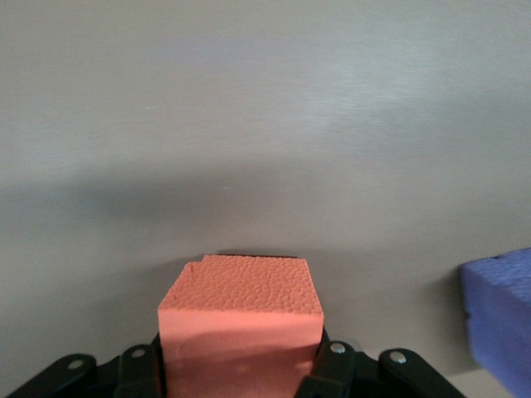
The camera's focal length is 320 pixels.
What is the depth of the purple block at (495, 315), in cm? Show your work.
Physical span ≈ 6.5 cm
Edge pixels: (495, 257), (495, 376)
Span in pixels = 376 - 257 = 119 px
Depth = focal length × physical span / span in pixels = 320 × 6.5 / 119 = 17.5 cm
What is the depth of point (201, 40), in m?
0.157
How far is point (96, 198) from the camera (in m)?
0.169
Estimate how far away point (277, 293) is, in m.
0.123
